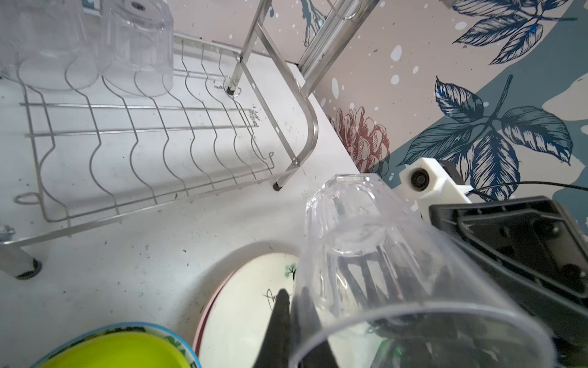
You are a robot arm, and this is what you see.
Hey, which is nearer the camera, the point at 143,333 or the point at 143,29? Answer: Of the two, the point at 143,333 and the point at 143,29, the one nearest the camera is the point at 143,333.
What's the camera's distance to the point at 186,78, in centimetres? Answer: The z-distance from the camera to the point at 186,78 is 39.9 cm.
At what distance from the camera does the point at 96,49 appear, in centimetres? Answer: From the lens, the point at 96,49 is about 23.6 cm away.
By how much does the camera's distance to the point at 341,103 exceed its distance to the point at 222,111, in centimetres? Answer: Compared with the point at 222,111, the point at 341,103 is farther from the lens by 28.8 cm.
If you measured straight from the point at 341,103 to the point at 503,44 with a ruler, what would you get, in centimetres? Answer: The point at 341,103 and the point at 503,44 are 39.0 cm apart.
